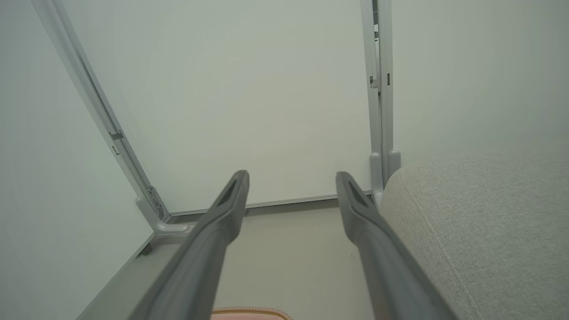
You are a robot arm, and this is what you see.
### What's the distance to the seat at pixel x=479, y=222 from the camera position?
approx. 11.1 inches

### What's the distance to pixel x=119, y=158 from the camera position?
approx. 31.3 inches

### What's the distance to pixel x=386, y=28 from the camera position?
approx. 24.6 inches

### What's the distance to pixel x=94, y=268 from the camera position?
approx. 25.8 inches

